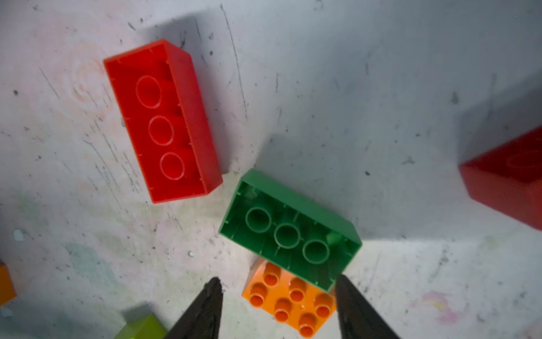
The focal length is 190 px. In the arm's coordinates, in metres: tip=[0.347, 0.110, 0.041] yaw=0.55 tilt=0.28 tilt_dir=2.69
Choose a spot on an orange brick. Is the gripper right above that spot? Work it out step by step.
Orange brick: at (300, 305)
Where the gripper would land: (276, 275)
Gap right in the image ≈ 0.014 m
Gap up in the image ≈ -0.020 m
Image right, in the arm's axes = (cos(yaw), sin(yaw)) = (cos(0.55), sin(0.55)) = (0.853, 0.523)
Image up, in the arm's axes = (-sin(yaw), cos(yaw)) = (-0.523, 0.853)
Move = gap right · image right + gap up · image up = 0.014 · (0.853, 0.523) + (-0.020) · (-0.523, 0.853) = (0.022, -0.010) m
New position = tip + move = (0.347, 0.110) + (0.022, -0.010) = (0.369, 0.100) m
Distance to move = √(0.022² + (-0.010)²) = 0.024 m
Lined up (within 0.02 m)? 0.024 ≥ 0.02, so no
